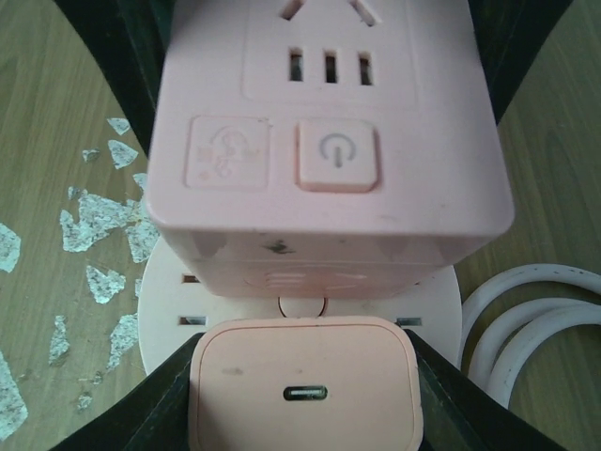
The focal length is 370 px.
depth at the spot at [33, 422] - 5.2 inches
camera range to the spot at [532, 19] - 2.4 inches
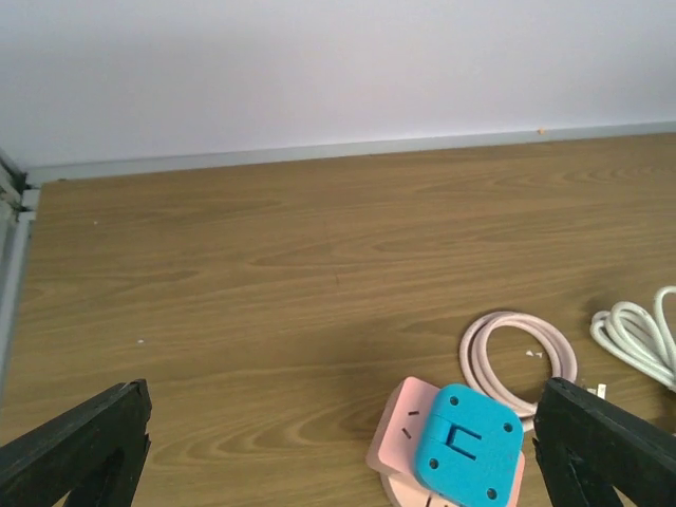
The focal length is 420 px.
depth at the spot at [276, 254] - 16.5 inches
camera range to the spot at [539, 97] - 19.4 inches
